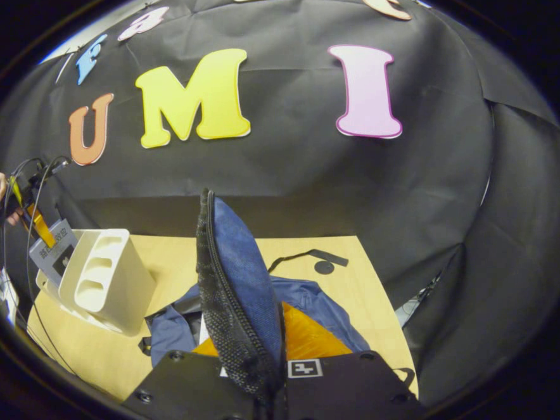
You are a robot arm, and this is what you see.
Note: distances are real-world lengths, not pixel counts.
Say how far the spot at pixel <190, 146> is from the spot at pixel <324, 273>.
Best guess: 545mm.

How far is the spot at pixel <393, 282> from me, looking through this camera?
774mm or so.

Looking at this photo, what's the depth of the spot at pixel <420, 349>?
About 577mm.

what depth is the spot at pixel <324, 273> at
537mm or so.

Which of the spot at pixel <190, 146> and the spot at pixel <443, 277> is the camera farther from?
It's the spot at pixel <443, 277>.

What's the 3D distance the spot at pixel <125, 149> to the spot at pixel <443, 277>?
Close to 1324mm.

